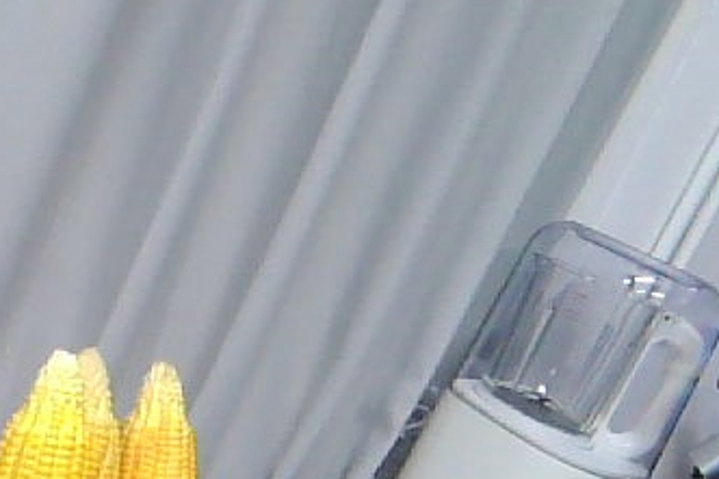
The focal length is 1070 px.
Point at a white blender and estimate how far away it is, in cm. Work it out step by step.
Pixel: (536, 451)
Endpoints: (461, 364), (650, 471)
Apparent span = sqrt((650 - 461)**2 + (471 - 364)**2) = 217 px
Physical span ~ 21.4 cm
Distance from the camera = focal length * physical span / apparent span = 1070 * 21.4 / 217 = 105.5 cm
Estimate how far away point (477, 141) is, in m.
0.971
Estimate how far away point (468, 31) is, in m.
0.901
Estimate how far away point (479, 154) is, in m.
0.984
